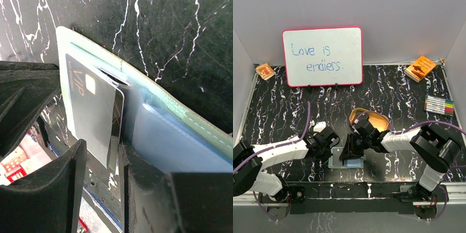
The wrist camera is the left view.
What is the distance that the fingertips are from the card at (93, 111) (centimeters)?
2.4
